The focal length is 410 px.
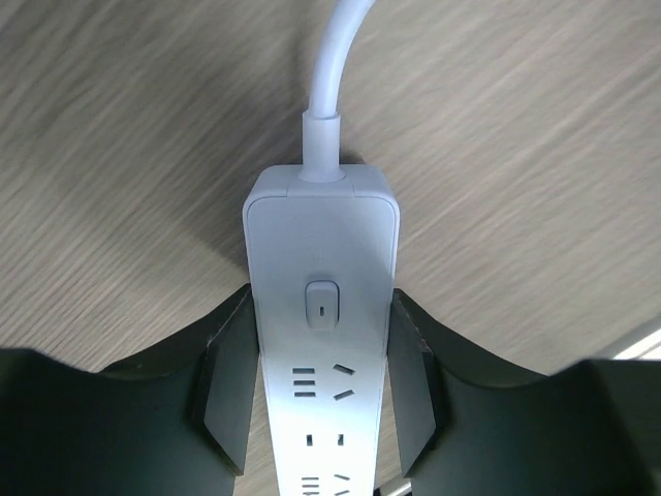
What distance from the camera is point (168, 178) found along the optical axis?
0.423 ft

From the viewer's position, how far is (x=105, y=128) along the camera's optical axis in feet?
0.385

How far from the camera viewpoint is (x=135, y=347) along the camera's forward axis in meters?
0.164

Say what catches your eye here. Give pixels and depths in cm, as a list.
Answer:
- switch (323, 303): 12.5 cm

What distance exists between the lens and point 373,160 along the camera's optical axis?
0.461ft

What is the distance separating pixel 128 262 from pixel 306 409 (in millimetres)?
84

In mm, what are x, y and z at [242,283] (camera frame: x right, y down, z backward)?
(-35, 14, -157)

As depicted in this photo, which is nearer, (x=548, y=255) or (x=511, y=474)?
(x=511, y=474)

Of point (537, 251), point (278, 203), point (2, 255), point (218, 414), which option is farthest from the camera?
point (537, 251)

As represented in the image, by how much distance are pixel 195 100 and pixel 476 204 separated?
0.358 ft

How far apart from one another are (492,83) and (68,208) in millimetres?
144

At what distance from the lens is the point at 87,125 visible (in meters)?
0.116

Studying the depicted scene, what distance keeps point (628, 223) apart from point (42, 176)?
0.233 m

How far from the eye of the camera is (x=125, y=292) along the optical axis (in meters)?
0.149

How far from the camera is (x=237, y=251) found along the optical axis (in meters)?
0.149

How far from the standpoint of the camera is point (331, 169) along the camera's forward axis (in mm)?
114

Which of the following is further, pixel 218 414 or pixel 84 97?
pixel 84 97

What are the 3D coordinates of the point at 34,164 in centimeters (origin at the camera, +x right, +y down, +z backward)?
(-8.8, -2.5, -11.9)
